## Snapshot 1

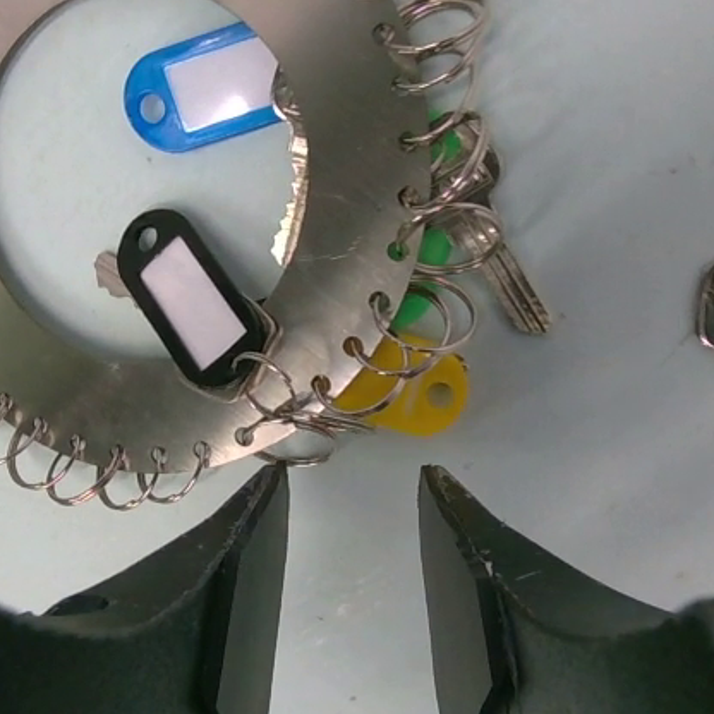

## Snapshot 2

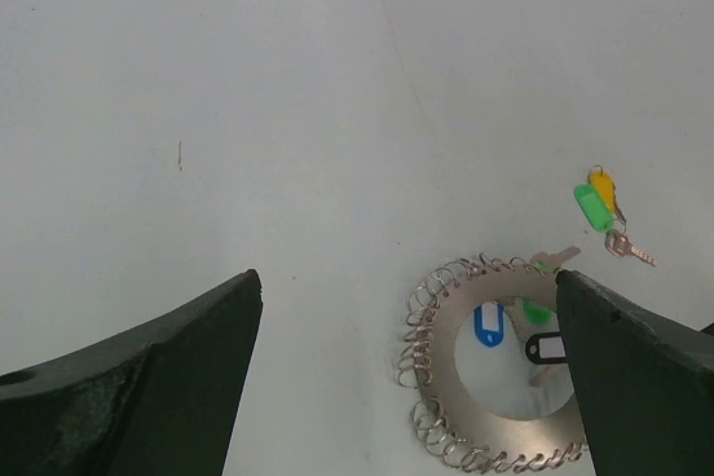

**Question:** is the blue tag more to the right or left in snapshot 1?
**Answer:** left

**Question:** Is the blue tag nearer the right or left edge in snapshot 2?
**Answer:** right

